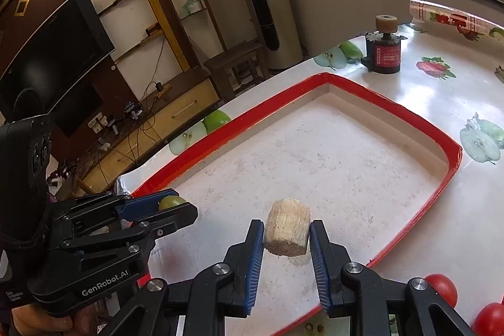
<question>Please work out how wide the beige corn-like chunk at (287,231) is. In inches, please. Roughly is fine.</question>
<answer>~1 in</answer>
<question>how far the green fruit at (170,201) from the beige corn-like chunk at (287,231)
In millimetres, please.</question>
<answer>~116 mm</answer>
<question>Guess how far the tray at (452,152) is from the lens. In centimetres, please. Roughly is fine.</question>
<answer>~16 cm</answer>
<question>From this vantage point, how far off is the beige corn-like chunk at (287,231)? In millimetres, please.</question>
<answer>~109 mm</answer>
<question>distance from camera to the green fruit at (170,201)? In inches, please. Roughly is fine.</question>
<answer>~7 in</answer>
